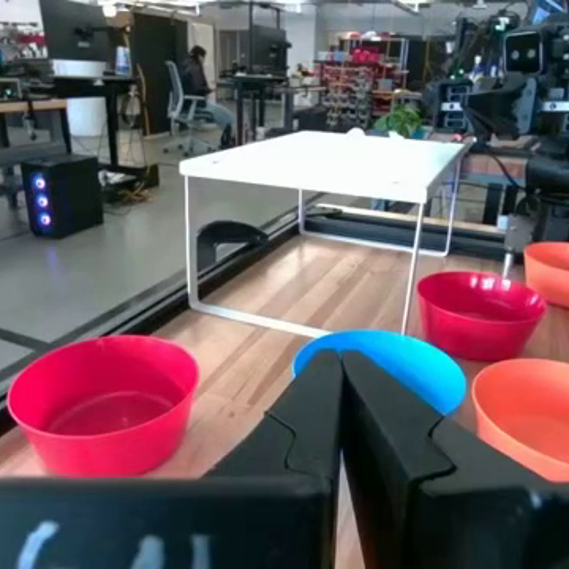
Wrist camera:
The horizontal and vertical correction to target the orange mini bowl @ 568,419 is 181 millimeters to the right and 155 millimeters down.
The TCP must translate sideways to align with the red bowl @ 508,307, by 197 millimeters to the right.
Distance from the fingertips to the blue bowl @ 424,369: 288 millimeters.
The distance between the lens and the orange mini bowl @ 568,419 is 364 millimeters.
In the pointing direction, the distance still to close between the jaws and the red bowl @ 508,307 is 379 millimeters.
